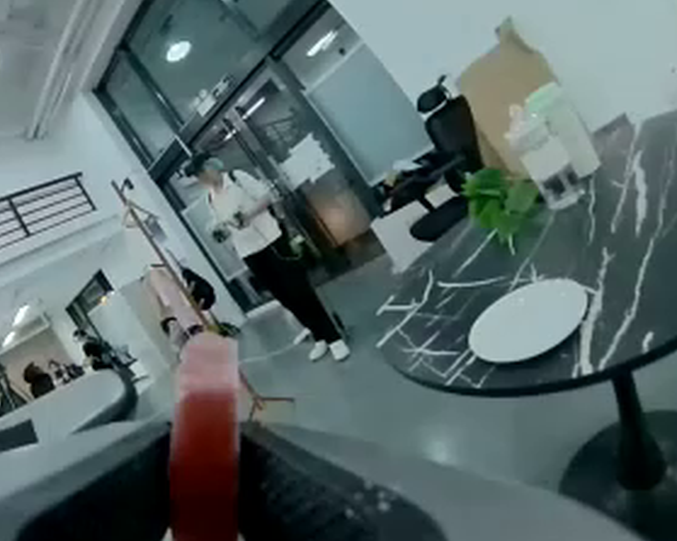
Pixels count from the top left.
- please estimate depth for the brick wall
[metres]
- Not found
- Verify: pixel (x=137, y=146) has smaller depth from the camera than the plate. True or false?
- False
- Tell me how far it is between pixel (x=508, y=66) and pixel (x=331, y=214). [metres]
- Approximately 2.22 m
